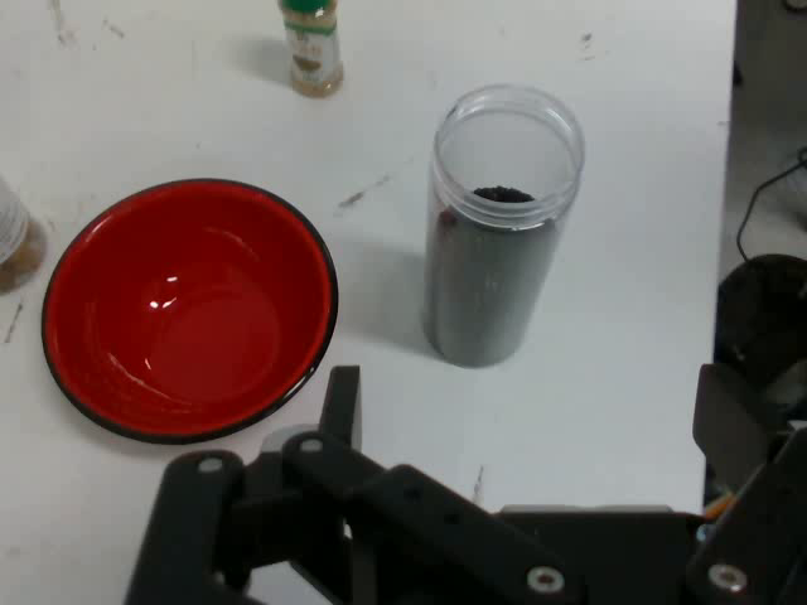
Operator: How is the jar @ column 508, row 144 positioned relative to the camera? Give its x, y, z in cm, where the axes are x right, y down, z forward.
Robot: (4.5, -6.8, 33.0)
